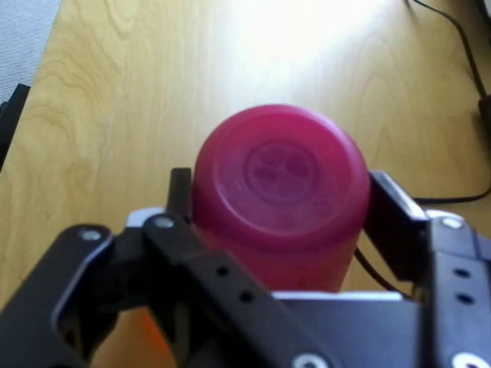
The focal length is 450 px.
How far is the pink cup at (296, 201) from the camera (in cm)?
14.7
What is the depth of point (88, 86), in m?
0.367
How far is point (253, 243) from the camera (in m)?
0.143
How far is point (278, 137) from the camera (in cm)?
16.0
